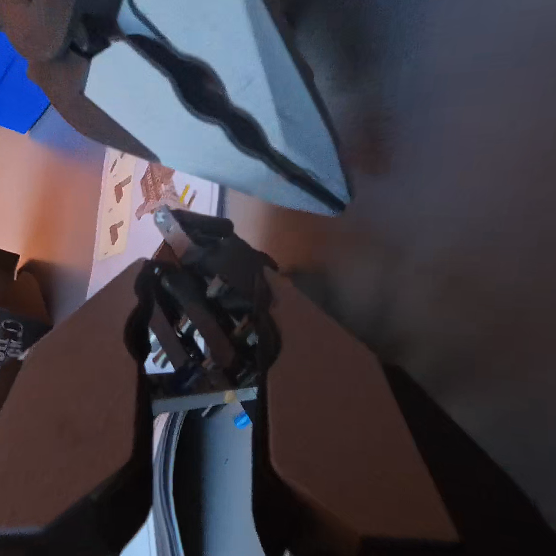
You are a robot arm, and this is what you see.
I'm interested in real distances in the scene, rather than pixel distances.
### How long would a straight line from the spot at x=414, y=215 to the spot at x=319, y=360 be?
About 9.2 cm.

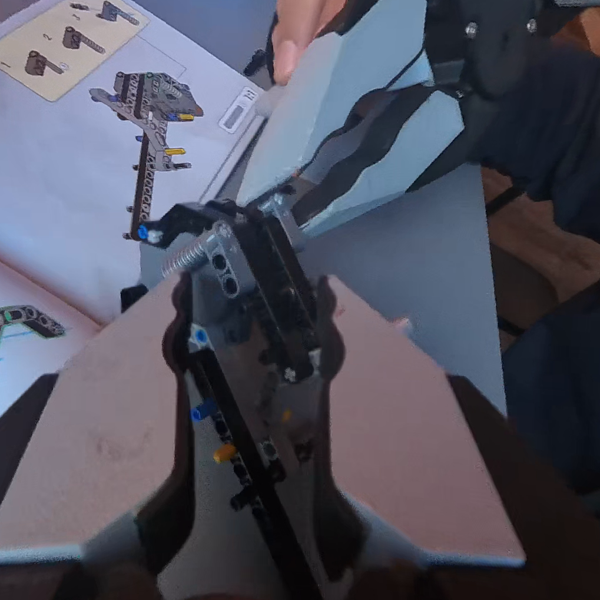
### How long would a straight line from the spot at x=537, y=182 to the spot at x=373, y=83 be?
About 31.3 cm.

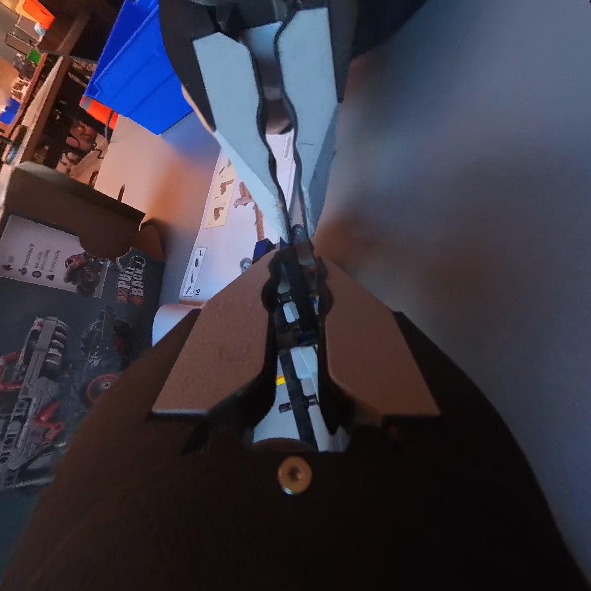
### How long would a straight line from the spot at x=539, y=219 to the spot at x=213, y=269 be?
About 24.6 cm.

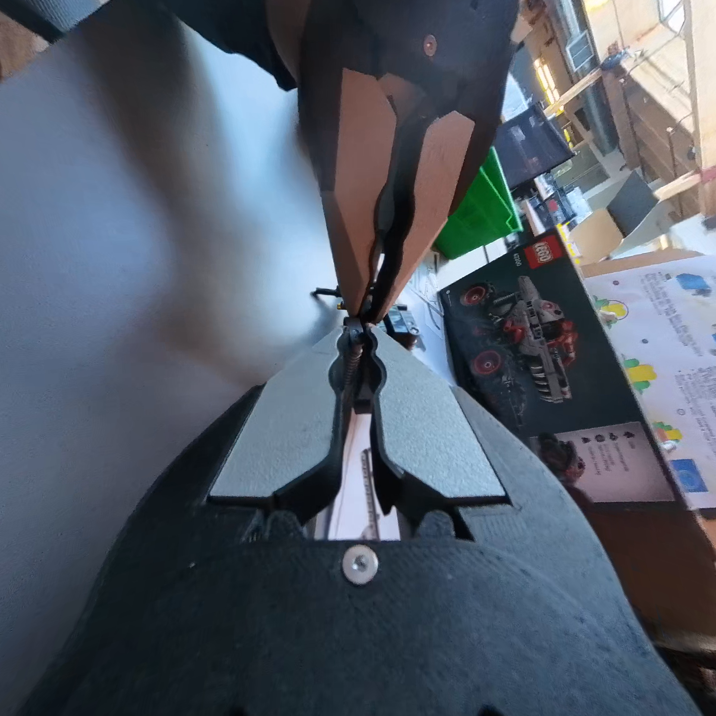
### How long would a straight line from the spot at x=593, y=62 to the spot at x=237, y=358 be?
About 796.8 cm.

